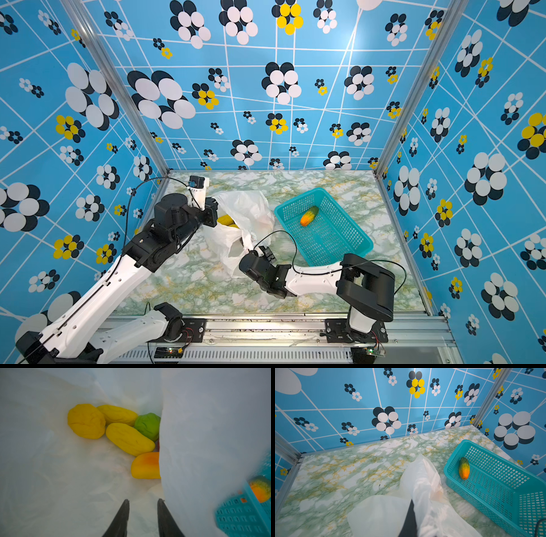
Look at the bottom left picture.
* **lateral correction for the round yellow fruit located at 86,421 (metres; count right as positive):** -0.11
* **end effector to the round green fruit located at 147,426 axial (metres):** 0.17
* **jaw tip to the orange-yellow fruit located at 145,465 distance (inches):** 4
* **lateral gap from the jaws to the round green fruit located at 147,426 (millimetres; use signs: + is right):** 14
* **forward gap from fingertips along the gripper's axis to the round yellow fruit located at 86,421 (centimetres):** 14
